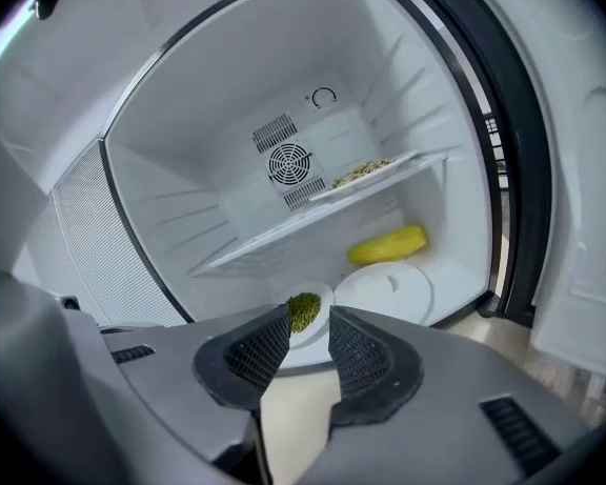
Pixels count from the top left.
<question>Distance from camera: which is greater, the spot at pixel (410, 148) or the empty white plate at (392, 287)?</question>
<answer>the empty white plate at (392, 287)</answer>
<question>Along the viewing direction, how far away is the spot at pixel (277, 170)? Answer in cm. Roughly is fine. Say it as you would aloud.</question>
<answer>thirty centimetres</answer>
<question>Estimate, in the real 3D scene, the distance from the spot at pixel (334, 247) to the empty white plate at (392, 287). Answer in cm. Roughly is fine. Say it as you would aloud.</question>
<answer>fifteen centimetres</answer>
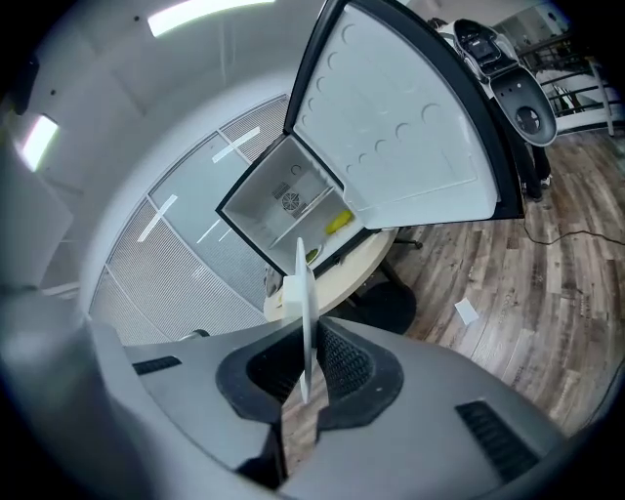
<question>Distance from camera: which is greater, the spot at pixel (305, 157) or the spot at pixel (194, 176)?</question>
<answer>the spot at pixel (194, 176)</answer>
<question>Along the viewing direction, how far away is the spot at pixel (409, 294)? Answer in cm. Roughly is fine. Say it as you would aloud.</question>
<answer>ninety-nine centimetres</answer>
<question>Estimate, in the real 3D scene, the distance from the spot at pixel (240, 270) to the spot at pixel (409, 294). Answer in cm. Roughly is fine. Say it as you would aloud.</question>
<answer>one hundred fifty-eight centimetres</answer>
